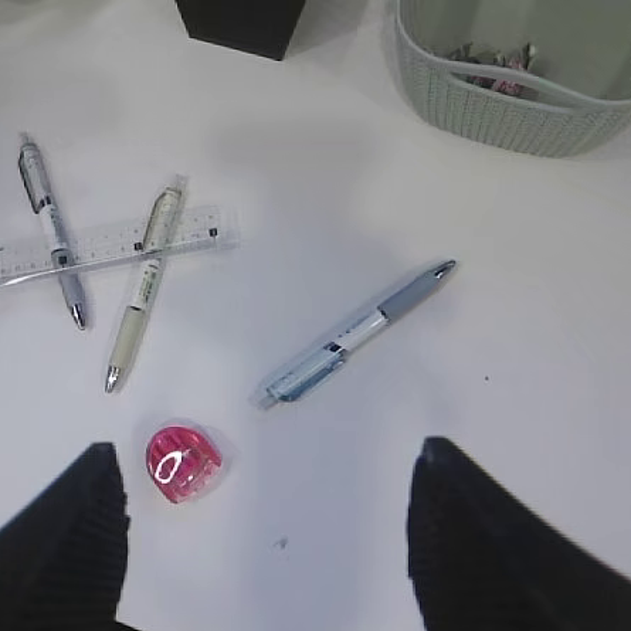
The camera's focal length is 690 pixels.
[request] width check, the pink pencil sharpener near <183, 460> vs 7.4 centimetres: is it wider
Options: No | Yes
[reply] No
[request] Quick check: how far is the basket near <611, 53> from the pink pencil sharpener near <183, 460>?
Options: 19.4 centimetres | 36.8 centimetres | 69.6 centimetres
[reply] 36.8 centimetres
